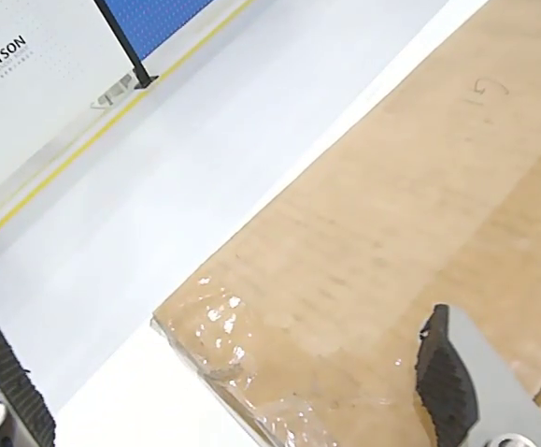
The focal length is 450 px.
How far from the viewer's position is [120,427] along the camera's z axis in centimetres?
32.7

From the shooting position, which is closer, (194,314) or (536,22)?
(194,314)

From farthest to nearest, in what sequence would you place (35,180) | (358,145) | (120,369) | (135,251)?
(35,180)
(135,251)
(120,369)
(358,145)

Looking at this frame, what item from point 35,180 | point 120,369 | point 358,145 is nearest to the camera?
point 358,145

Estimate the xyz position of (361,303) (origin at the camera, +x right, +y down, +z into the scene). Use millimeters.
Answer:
(25, 22, 124)

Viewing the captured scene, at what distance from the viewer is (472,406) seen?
0.083 metres

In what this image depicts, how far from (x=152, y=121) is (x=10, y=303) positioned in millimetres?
1326

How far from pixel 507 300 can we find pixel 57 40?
3.069 meters

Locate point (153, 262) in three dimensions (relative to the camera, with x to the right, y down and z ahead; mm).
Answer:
(-457, 149, 1732)

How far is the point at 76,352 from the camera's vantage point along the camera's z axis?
1510 millimetres

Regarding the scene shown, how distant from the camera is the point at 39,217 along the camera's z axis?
7.684ft

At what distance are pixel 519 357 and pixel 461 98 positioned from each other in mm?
110

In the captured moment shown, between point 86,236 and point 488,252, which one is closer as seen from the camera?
point 488,252

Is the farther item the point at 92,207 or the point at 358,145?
the point at 92,207

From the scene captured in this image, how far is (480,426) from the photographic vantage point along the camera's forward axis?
0.080 meters

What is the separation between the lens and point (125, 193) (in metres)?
2.199

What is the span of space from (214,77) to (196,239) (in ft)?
4.589

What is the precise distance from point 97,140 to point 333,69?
147.0cm

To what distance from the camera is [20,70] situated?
2548 millimetres

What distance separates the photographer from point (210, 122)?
238.8 centimetres

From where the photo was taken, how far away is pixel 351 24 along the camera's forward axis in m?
2.574

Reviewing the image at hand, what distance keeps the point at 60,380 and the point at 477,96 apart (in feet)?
5.241

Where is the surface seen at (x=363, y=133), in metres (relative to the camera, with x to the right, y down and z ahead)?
(0.035, -0.034, 0.179)
